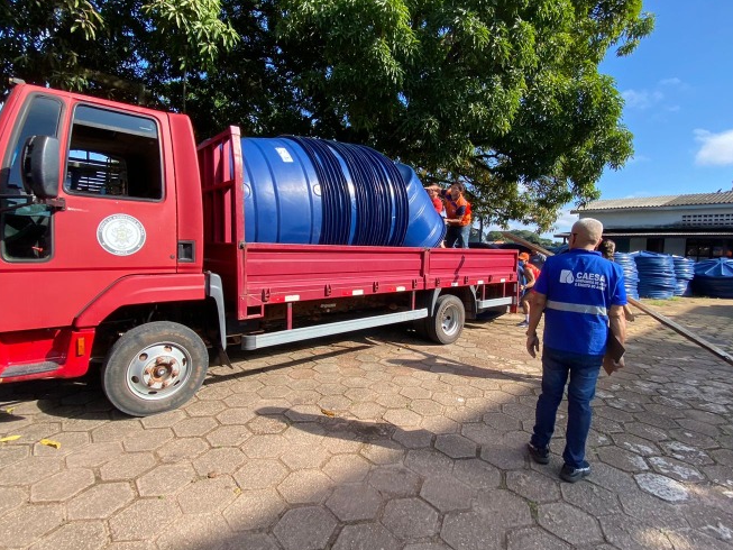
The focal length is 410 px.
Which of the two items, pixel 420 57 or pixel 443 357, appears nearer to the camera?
pixel 443 357

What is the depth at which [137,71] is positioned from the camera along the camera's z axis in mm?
6990

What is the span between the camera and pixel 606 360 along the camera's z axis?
2645 mm

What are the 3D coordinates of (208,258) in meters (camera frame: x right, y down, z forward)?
(-1.45, -0.15, 3.81)

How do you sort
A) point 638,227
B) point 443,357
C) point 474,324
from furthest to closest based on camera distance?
1. point 638,227
2. point 474,324
3. point 443,357

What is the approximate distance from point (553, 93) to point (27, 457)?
872cm

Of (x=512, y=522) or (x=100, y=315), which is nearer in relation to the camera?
(x=512, y=522)

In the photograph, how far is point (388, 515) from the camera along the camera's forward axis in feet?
7.26

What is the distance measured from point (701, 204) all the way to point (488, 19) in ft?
67.9

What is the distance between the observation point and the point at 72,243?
2832 millimetres

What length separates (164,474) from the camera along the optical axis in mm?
2539

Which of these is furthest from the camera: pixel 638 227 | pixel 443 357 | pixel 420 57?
pixel 638 227

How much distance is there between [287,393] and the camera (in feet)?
12.5

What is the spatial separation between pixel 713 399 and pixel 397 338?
358cm

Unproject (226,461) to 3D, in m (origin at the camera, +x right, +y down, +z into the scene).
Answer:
(-0.90, 1.21, 2.69)

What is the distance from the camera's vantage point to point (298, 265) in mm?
3758

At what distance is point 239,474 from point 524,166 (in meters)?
8.29

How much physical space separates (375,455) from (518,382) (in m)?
2.19

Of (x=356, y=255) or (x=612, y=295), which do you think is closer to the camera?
(x=612, y=295)

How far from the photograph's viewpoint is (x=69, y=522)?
83.9 inches

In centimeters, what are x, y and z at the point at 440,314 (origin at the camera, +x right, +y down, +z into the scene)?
(101, 54, 558)

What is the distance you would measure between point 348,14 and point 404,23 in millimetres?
792

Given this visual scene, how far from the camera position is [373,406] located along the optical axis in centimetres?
357
